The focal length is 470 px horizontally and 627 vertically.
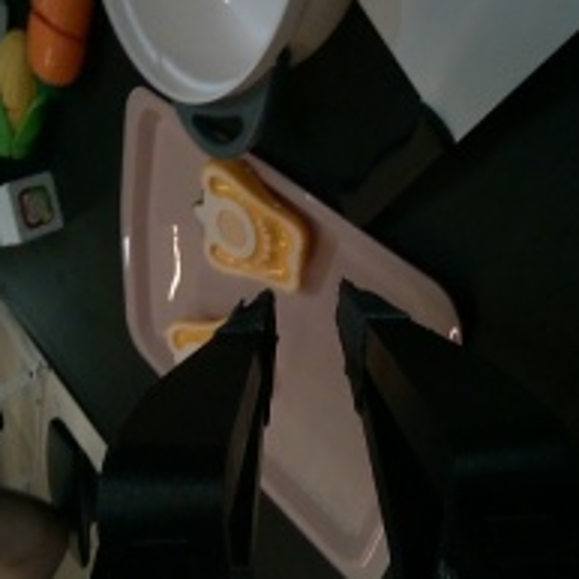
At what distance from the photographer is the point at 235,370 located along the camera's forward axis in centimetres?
9.8

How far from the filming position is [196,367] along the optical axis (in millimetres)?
100

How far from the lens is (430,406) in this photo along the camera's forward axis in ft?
0.267

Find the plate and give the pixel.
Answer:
(319, 364)

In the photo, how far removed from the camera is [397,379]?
9.4cm

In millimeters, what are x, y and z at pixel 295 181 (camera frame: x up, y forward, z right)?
(41, 235, 3)

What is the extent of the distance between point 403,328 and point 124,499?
6.7cm

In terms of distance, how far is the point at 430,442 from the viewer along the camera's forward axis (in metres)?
0.080

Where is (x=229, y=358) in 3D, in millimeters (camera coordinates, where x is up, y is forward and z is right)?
(-11, 103, -13)

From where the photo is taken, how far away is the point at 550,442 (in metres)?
0.074

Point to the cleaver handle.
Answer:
(406,148)

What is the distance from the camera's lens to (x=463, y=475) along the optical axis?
0.237 ft

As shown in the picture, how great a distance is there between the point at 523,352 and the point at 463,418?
0.128 meters

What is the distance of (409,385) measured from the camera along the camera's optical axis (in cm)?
8.9
